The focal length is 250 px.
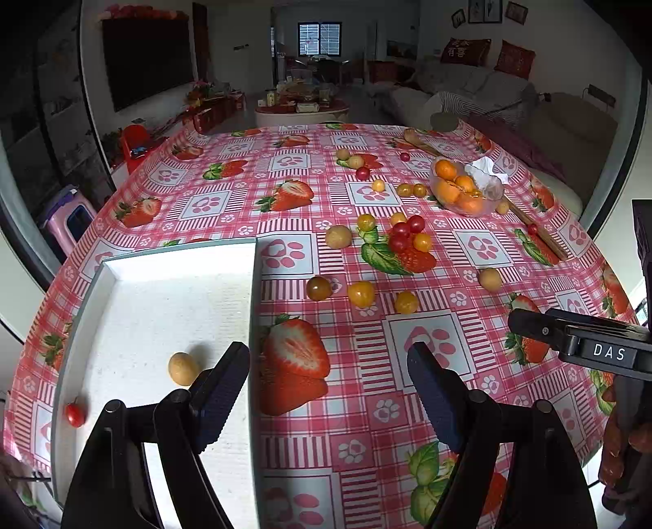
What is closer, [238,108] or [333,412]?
[333,412]

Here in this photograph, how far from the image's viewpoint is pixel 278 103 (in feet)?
5.002

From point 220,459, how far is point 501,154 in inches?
28.07

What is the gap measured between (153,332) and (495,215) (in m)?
0.490

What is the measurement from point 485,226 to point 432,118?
127.4cm

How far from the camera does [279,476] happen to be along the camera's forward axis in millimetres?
131

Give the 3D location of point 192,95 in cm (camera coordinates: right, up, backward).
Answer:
(-187.7, 251.6, -239.2)

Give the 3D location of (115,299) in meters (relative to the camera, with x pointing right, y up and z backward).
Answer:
(-0.249, -0.025, -0.215)

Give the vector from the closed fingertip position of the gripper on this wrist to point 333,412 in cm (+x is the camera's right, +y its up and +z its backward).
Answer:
(0.3, -6.2, -3.4)

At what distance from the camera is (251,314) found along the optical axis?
0.579 feet

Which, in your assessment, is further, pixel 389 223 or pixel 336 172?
pixel 336 172

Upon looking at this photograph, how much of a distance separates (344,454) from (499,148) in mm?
651

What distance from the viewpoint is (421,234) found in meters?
0.266

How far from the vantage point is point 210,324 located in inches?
8.02

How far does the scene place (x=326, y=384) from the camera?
179 millimetres

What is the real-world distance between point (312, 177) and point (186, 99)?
3544mm

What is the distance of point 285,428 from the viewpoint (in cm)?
15.6

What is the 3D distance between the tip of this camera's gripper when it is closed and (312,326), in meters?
0.083

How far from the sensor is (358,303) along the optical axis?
0.216 metres

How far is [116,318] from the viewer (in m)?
0.199

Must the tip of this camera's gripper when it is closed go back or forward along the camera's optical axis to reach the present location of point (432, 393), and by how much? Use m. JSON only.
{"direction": "back", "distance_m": 0.050}

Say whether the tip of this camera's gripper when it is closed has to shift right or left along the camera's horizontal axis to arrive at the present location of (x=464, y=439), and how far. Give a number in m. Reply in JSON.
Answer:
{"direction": "right", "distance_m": 0.041}

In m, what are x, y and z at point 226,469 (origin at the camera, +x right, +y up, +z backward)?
(-0.071, -0.134, -0.127)

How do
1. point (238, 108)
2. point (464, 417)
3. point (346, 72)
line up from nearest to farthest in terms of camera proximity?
1. point (464, 417)
2. point (238, 108)
3. point (346, 72)

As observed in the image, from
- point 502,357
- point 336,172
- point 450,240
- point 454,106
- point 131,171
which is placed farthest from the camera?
point 131,171

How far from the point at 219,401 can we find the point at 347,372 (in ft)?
0.410

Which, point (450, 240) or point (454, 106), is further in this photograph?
point (454, 106)
